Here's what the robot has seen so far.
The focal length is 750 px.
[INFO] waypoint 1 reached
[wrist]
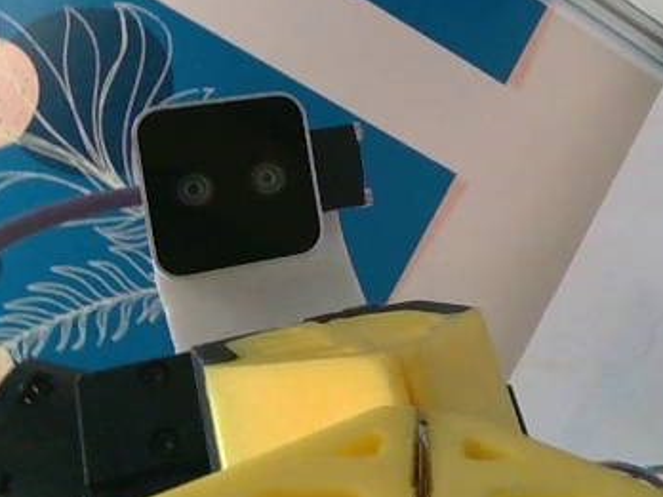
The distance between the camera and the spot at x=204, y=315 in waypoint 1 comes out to 18.8 cm.
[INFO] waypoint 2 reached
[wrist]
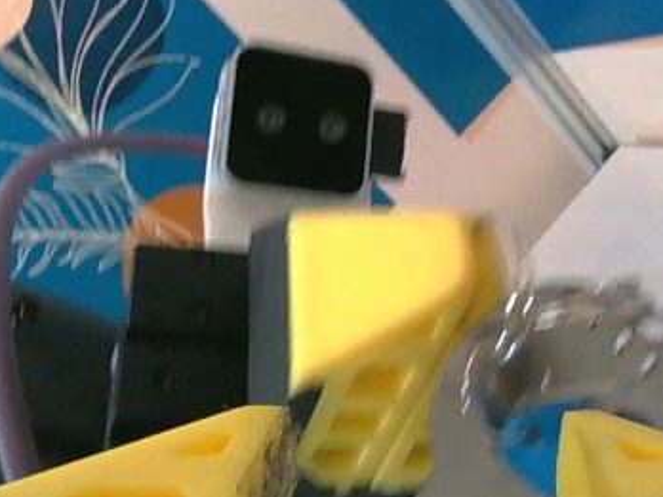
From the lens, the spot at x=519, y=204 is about 88.5 cm away.
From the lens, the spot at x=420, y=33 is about 81.8 cm away.
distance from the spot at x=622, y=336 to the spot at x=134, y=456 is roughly 8.2 cm
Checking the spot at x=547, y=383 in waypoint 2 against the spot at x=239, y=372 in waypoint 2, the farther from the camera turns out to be the spot at x=239, y=372 in waypoint 2.
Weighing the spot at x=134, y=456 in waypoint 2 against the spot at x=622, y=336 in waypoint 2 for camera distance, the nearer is the spot at x=134, y=456 in waypoint 2.
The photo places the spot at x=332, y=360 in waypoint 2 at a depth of 12.9 cm.
